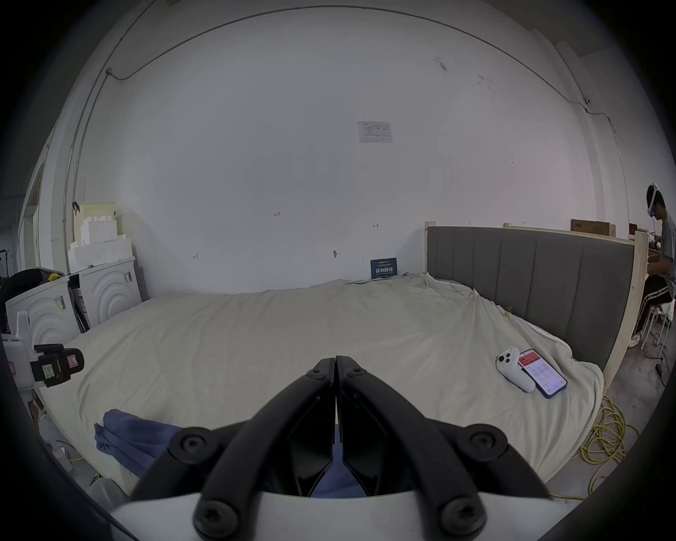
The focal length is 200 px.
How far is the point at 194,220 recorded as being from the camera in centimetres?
114.1

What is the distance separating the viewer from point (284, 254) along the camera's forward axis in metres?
1.233

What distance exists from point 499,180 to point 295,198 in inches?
63.41

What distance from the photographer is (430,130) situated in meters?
1.126

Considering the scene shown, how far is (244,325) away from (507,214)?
1.985 m

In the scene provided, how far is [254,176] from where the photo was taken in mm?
1126

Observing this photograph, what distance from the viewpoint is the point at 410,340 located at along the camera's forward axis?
523mm

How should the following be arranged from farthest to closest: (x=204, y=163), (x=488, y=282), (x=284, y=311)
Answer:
(x=204, y=163) > (x=284, y=311) > (x=488, y=282)

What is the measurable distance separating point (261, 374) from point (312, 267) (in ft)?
2.842

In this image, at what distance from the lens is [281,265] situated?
4.079 feet

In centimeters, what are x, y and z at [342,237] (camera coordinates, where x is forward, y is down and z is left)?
(124.0, -20.0, -2.5)

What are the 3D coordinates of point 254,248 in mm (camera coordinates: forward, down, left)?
(1212, -135, 527)

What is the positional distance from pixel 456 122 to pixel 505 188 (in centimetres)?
67.7

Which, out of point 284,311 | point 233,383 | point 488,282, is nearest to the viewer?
point 233,383

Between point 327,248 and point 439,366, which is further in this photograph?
point 327,248

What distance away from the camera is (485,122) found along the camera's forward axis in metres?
1.108

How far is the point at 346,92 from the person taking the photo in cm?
103.7

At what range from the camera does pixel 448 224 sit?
126.8 centimetres

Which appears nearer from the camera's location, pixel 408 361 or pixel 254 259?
pixel 408 361

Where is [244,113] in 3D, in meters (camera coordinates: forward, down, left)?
(1.017, -1.066, 0.632)

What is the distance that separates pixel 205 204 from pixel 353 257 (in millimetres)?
1053

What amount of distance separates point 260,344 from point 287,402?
589 mm

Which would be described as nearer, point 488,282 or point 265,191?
point 488,282
